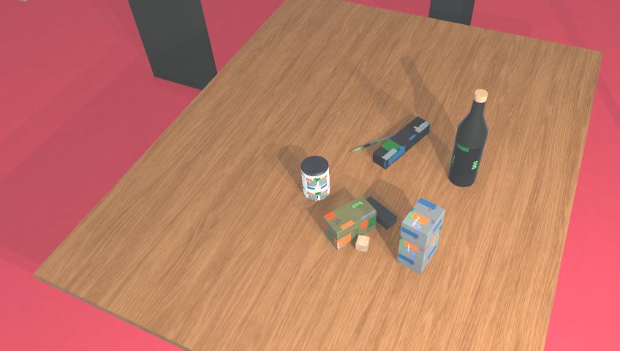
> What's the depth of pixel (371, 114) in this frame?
Approx. 1.68 m.
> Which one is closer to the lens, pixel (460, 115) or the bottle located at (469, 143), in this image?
The bottle located at (469, 143).
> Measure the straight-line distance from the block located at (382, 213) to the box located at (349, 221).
Approx. 0.12 m.
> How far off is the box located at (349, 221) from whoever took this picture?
Approx. 1.31 m.
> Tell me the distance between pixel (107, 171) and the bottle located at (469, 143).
Approx. 1.84 m.
